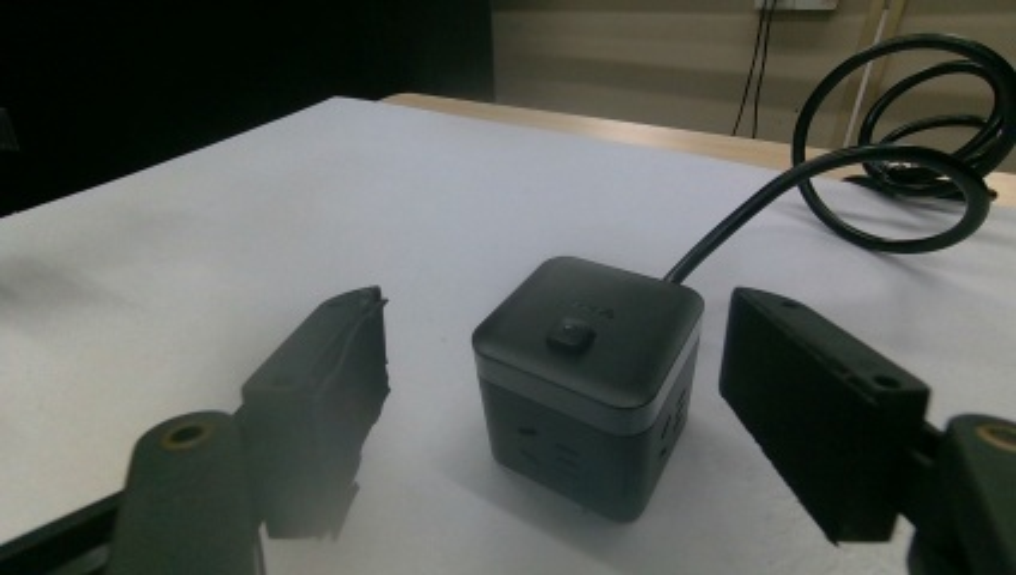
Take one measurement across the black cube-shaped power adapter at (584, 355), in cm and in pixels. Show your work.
Actual span: about 7.7 cm
Edge pixels: (549, 487), (608, 267)
Span in pixels = sqrt((608 - 549)^2 + (487 - 267)^2) = 228 px
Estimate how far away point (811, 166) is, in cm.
20.7
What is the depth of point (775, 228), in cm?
29.9
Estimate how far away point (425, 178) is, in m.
0.400
